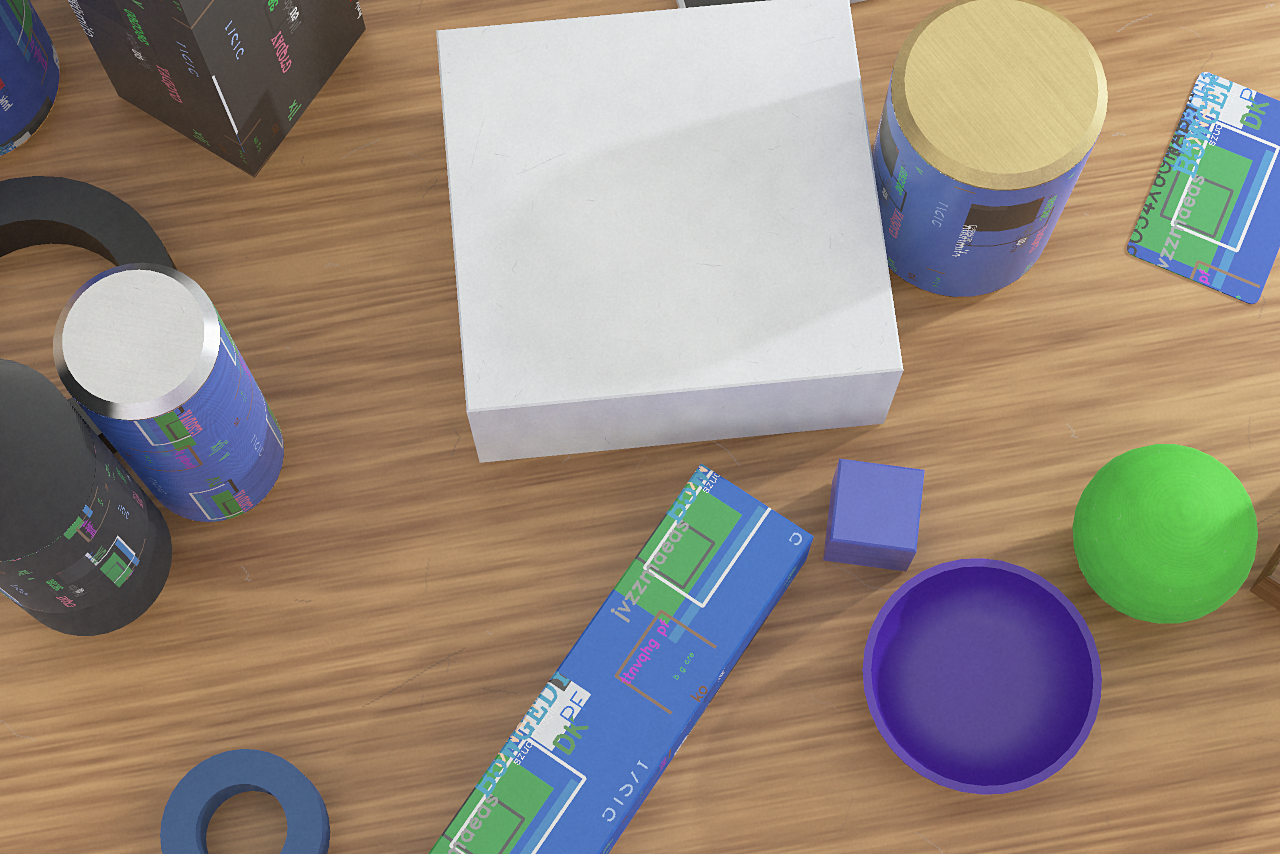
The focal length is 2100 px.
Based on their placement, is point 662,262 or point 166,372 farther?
point 662,262

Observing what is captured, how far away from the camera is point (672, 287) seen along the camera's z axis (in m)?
0.744

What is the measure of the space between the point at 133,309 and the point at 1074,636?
34.5cm

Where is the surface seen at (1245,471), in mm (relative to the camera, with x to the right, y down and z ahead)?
(227, 17, 790)

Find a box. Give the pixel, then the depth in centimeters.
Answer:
[665,228], 75.0 centimeters

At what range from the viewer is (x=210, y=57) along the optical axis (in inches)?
28.85

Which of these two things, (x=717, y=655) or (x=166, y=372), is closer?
(x=166, y=372)

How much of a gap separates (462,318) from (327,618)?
0.410ft

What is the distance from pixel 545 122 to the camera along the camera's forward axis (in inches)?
30.03

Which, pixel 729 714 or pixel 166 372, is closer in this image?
pixel 166 372

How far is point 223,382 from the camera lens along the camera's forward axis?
2.232 feet

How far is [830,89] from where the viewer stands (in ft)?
2.516

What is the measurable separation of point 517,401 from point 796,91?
155 millimetres

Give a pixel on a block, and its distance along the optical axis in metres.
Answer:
(874, 515), 0.753 metres

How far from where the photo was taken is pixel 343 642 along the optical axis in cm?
77.0

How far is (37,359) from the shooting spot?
80.3 centimetres

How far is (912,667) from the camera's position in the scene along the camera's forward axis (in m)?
0.763

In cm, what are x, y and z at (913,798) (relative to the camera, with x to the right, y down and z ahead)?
(9.8, 13.3, 75.3)

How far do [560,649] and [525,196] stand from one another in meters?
0.165
